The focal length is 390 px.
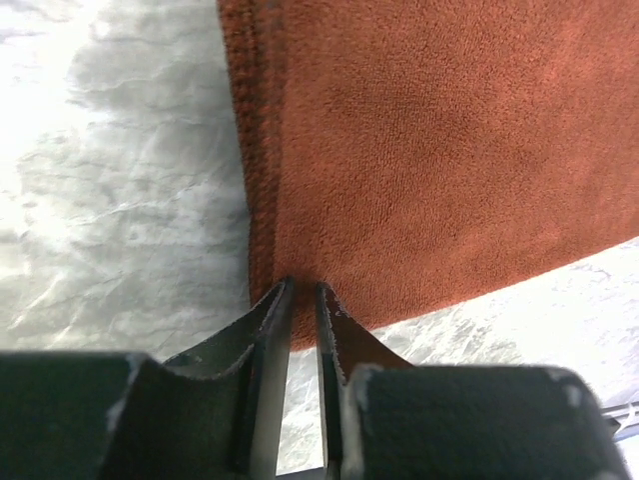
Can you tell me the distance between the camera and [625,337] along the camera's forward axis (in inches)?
13.92

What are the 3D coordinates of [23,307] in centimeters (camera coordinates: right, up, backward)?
(-9.2, -2.0, -12.1)

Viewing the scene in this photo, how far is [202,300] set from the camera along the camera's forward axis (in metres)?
0.15

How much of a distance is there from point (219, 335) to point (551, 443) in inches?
2.94

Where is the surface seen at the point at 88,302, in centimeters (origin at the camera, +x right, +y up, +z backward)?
(-7.7, -2.0, -12.9)

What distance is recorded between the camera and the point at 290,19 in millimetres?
108

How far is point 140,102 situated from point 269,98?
36 mm

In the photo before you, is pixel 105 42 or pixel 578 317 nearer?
pixel 105 42

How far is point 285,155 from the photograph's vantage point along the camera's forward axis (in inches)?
4.99

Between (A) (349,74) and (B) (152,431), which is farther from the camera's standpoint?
(A) (349,74)

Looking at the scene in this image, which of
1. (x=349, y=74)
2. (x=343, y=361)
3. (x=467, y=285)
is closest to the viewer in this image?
(x=343, y=361)

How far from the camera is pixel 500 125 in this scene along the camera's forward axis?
6.09 inches

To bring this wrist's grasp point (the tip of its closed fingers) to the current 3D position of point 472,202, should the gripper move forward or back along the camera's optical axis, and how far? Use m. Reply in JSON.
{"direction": "forward", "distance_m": 0.020}

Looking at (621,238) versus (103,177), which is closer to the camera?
(103,177)

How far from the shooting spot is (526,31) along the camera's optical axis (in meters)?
0.14

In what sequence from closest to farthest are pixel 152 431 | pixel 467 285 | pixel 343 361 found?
1. pixel 152 431
2. pixel 343 361
3. pixel 467 285

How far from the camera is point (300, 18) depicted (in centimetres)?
10.8

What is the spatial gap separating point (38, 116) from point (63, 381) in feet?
0.31

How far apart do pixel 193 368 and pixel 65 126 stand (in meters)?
0.08

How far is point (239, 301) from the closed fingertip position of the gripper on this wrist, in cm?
2.6

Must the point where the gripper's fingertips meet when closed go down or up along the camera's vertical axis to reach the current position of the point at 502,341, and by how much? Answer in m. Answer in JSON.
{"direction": "down", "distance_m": 0.048}

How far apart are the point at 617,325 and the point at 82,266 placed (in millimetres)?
397

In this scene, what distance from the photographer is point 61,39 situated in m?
0.09

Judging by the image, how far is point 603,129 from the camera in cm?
18.0

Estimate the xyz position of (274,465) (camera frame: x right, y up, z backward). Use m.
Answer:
(-0.012, -0.062, -0.108)

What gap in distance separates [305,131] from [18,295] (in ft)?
0.34

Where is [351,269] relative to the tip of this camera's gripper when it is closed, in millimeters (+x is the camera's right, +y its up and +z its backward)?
(20, 7, -12)
